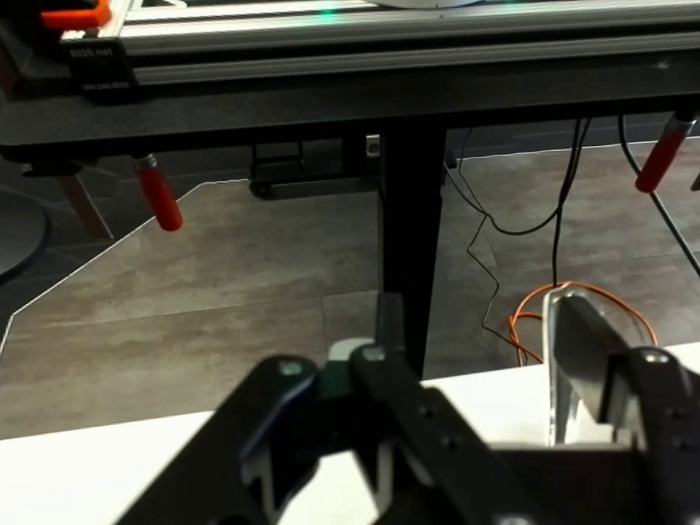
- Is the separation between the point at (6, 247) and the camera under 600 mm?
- Nope.
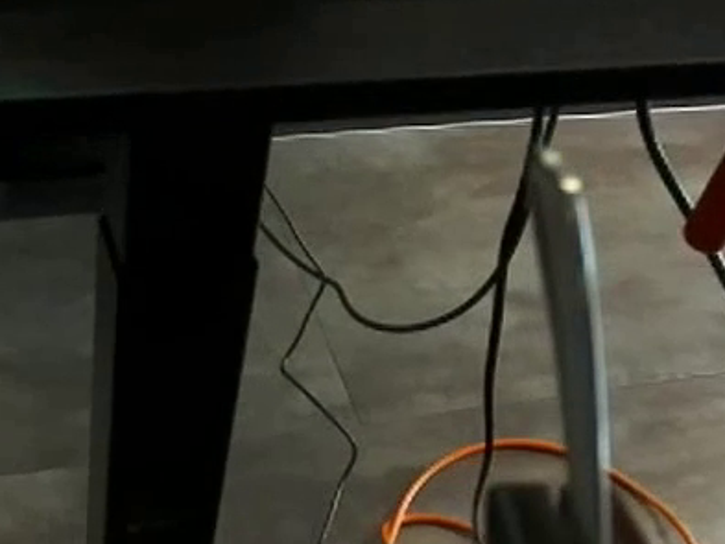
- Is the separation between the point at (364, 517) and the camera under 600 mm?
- Nope.
